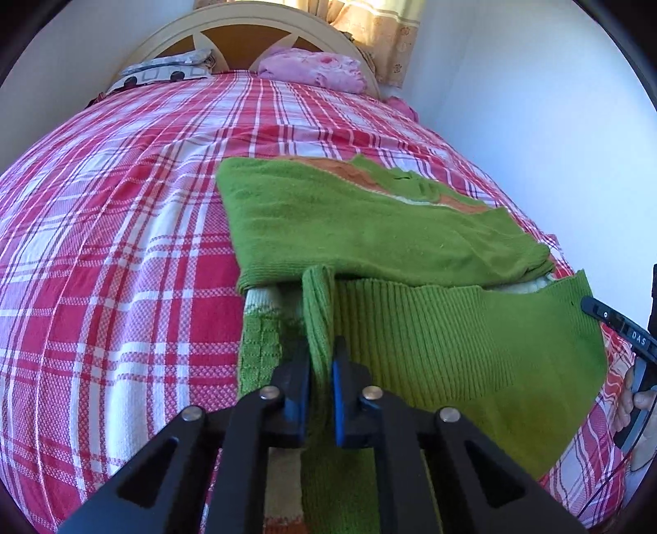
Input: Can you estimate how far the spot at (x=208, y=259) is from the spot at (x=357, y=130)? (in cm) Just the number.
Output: 37.7
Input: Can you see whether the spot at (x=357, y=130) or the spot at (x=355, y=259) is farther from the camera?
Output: spot at (x=357, y=130)
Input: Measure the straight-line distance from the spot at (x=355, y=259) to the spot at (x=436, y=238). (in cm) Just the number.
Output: 9.7
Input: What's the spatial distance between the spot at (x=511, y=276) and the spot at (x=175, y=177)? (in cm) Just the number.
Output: 36.4
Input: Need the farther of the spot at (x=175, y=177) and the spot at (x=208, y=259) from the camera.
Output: spot at (x=175, y=177)
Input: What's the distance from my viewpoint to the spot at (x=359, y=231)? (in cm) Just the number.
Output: 17.6
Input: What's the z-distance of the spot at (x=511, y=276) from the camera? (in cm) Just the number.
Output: 19.8
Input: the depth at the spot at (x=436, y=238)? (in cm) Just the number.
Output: 19.8
